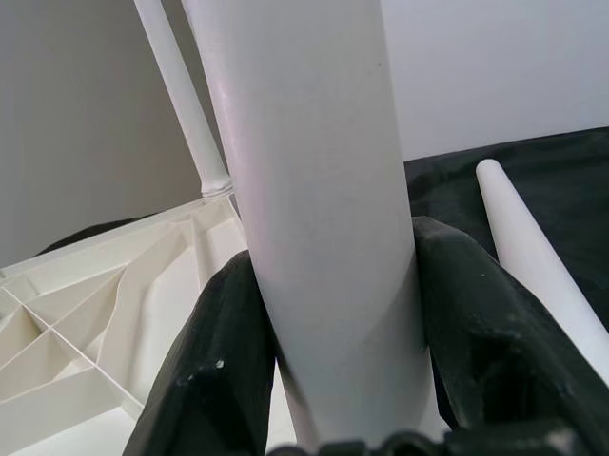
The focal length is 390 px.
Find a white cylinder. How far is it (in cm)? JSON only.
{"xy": [297, 70], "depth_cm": 6.4}
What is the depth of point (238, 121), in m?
0.07
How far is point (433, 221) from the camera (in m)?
0.09
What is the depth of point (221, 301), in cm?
7.0
